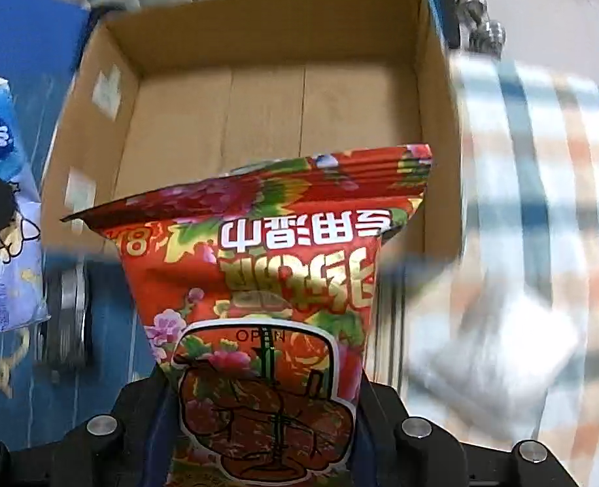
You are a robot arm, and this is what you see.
Need depth of the red flowered snack bag located at (268, 319) from the camera.
Answer: 8.4 centimeters
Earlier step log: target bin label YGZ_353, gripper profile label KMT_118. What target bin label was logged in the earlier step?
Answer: YGZ_353
Distance of the plaid blanket located at (562, 168) relative to the point located at (65, 319)?
Answer: 53.2 centimeters
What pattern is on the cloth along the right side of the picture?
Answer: Plaid checks
Is the plaid blanket located at (562, 168) nearer than 73 centimeters to the camera or not?
Answer: Yes
Report the depth value at the point at (231, 258).
Answer: 8.2 centimeters
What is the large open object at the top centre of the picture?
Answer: A cardboard box
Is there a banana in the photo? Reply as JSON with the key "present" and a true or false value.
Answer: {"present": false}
